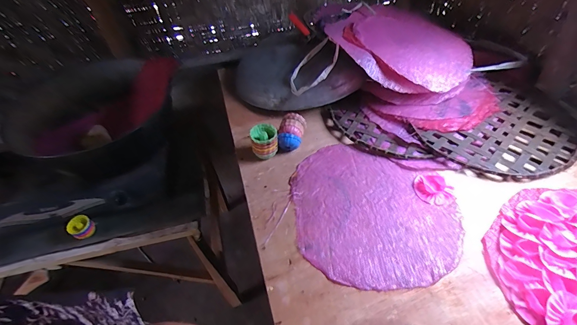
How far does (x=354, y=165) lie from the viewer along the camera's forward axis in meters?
0.72

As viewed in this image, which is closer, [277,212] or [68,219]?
[277,212]

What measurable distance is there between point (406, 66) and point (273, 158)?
1.306 ft

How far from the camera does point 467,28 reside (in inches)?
45.55

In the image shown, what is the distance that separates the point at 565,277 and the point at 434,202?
8.90 inches

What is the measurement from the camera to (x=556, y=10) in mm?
826

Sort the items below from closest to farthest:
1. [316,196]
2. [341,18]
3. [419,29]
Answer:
[316,196] < [419,29] < [341,18]

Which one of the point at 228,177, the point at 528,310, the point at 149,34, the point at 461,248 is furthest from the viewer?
the point at 228,177

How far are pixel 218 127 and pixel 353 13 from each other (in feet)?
2.07

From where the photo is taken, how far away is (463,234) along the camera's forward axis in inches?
22.88

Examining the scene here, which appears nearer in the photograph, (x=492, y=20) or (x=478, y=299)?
(x=478, y=299)

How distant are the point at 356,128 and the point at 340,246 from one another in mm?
332

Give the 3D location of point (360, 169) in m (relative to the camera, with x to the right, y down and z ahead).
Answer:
(0.166, 0.015, 0.708)

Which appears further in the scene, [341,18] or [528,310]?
[341,18]

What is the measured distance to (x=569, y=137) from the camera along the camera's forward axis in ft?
2.34

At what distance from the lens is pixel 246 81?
0.96 metres

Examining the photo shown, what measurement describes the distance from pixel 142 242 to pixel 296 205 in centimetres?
57.2

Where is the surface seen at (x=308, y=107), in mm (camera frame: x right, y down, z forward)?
(55, -150, 836)

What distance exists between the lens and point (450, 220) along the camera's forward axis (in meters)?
0.60

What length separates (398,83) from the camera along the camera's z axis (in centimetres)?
76.0

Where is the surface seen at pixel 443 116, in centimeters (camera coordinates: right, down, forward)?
(38.9, -11.6, 76.8)

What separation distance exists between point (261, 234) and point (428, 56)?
61.2 cm

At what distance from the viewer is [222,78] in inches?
42.14
